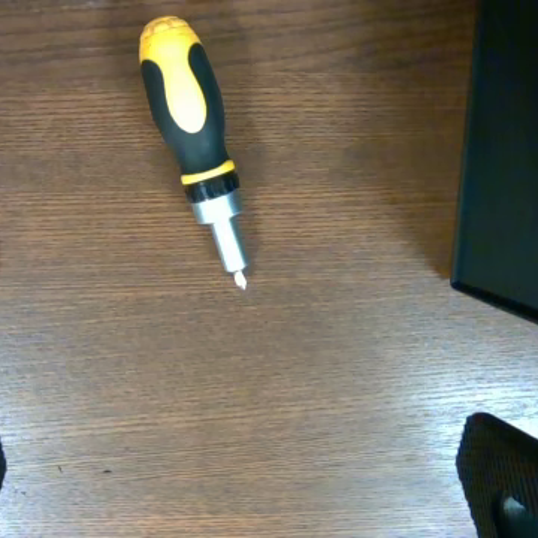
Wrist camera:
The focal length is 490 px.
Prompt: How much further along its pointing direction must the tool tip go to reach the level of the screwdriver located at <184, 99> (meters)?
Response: The screwdriver located at <184, 99>: 0.133 m.

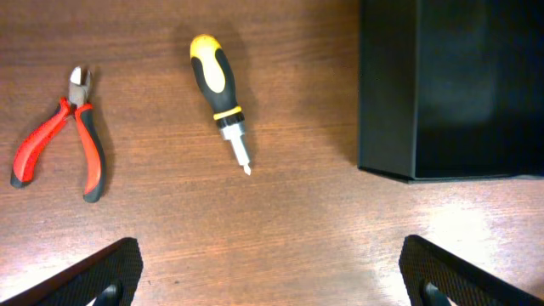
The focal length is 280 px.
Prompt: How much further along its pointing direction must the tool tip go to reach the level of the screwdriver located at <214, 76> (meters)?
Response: The screwdriver located at <214, 76>: 0.150 m.

